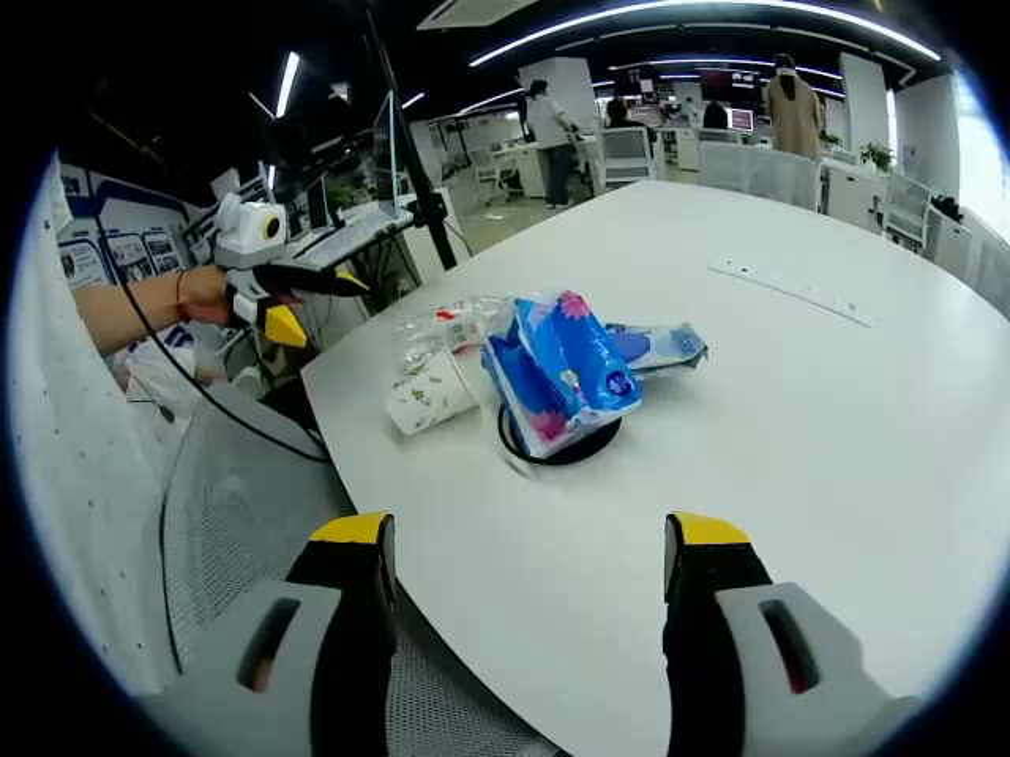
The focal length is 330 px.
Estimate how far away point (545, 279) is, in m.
0.53
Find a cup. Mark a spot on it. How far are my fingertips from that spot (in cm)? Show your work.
Where the fingertips would meet: pixel (551, 503), depth: about 12.8 cm
Cup: pixel (433, 393), depth: about 30.3 cm
Forward = object depth - fingertip depth = 30.3 - 12.8 = 17.5 cm
Right of the fingertips: about -9.6 cm
Down from the fingertips: about -3.1 cm
Total distance = sqrt(forward^2 + right^2 + down^2) = sqrt(17.5^2 + (-9.6)^2 + (-3.1)^2) = 20.2 cm
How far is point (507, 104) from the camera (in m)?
4.19
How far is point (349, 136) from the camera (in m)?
3.95
